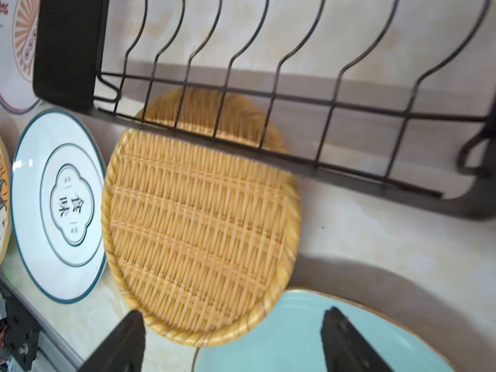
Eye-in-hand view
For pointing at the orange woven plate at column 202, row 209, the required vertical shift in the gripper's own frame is down.
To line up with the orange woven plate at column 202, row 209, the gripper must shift left.
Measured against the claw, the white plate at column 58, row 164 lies left.
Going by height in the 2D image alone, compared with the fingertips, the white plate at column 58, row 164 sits higher.
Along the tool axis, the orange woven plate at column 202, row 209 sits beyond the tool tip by 0.107 metres.
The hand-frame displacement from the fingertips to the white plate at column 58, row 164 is 0.208 metres to the left, 0.048 metres down and 0.236 metres forward.
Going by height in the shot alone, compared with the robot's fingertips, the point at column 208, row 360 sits lower.
